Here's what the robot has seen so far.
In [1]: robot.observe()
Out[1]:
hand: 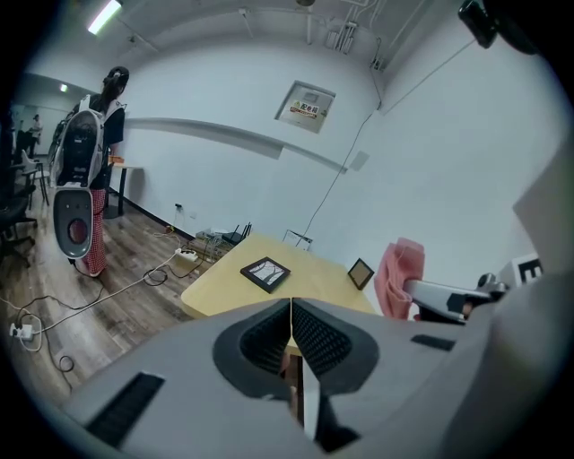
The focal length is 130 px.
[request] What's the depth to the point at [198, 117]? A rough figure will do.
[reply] 112 centimeters
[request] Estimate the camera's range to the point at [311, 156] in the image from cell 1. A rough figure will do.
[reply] 120 centimeters
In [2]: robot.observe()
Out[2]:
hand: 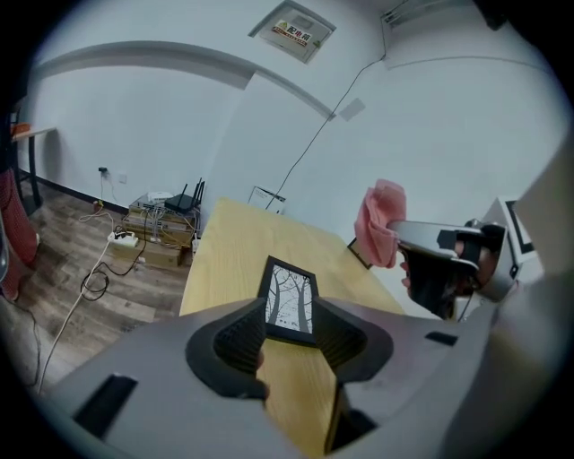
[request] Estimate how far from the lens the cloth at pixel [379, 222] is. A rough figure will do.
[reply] 14 centimeters
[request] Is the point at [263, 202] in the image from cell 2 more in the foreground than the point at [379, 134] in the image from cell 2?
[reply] no
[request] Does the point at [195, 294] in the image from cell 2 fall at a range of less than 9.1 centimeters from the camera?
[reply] no
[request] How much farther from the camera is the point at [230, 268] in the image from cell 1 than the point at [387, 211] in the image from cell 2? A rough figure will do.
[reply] 24 centimeters
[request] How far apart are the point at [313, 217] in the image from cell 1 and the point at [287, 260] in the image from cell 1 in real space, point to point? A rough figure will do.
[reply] 82 centimeters
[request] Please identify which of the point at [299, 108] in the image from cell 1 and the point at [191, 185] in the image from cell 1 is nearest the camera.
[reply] the point at [299, 108] in the image from cell 1
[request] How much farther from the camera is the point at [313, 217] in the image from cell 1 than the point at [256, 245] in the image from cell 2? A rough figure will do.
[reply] 101 centimeters
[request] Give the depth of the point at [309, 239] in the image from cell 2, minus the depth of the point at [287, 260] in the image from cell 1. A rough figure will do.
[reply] -11 centimeters
